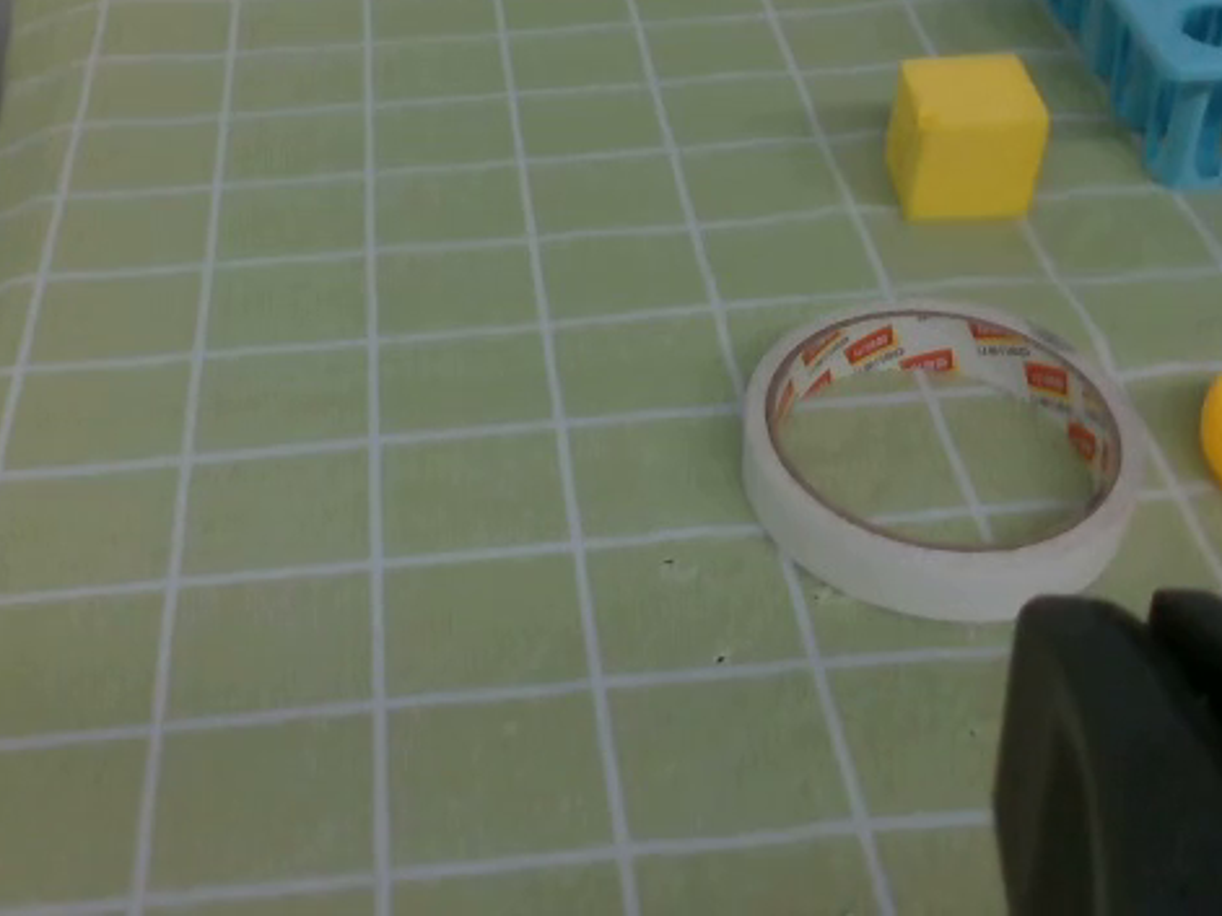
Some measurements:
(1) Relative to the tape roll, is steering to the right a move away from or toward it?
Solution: toward
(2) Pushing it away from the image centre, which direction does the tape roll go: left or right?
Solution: right
